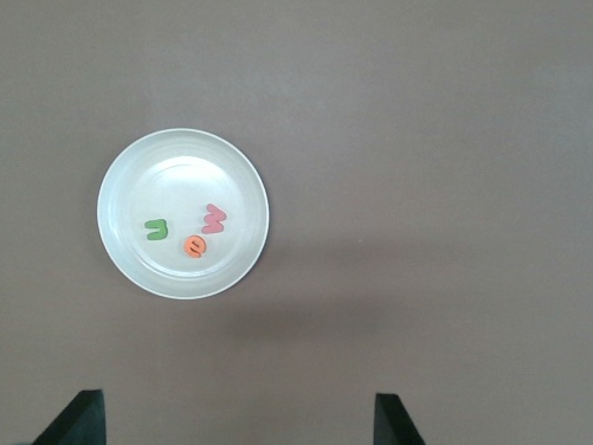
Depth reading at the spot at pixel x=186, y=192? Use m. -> 0.542 metres
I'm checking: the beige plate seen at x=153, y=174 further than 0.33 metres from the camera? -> yes
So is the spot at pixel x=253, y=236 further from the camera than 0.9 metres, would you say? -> no
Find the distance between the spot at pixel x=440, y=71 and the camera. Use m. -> 0.542 metres
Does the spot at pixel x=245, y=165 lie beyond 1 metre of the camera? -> no
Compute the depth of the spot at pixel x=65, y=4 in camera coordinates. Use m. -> 0.511 metres
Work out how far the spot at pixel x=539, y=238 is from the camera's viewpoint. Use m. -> 0.572 metres
